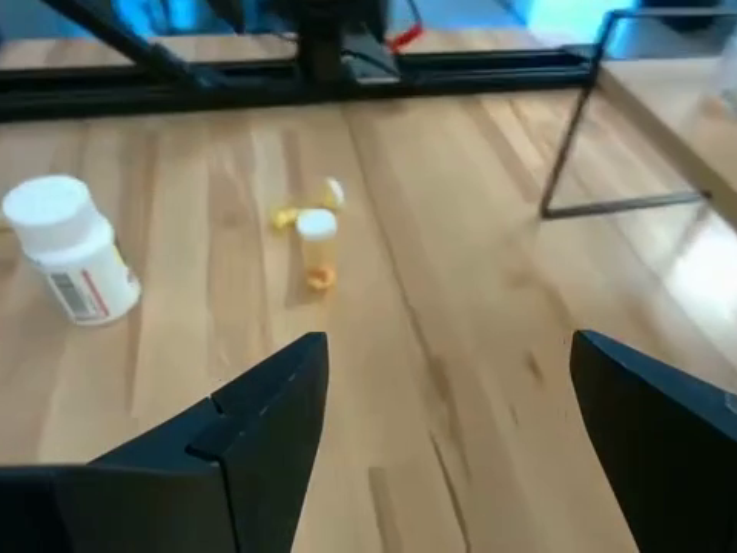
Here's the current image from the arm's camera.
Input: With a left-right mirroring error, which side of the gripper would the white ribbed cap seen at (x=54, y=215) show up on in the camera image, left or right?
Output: right
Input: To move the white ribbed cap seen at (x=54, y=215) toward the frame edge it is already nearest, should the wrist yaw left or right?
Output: right
